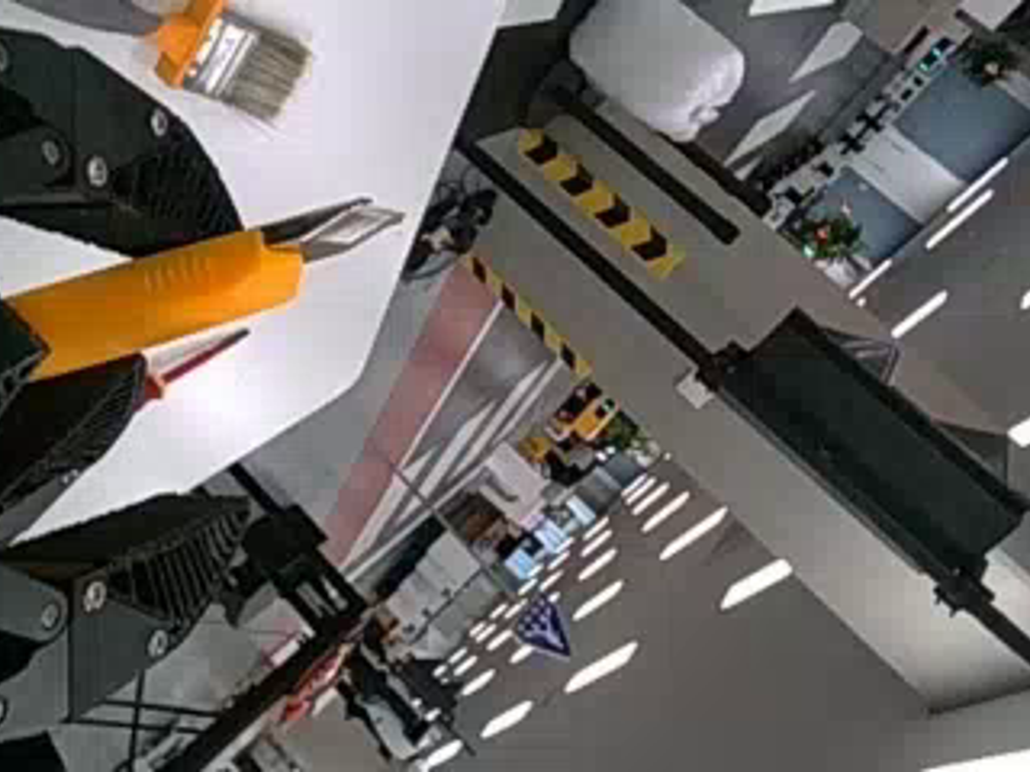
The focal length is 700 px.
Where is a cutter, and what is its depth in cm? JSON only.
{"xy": [175, 294], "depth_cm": 15.6}
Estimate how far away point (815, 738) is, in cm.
323.0
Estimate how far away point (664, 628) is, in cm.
604.5
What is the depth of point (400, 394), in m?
4.283
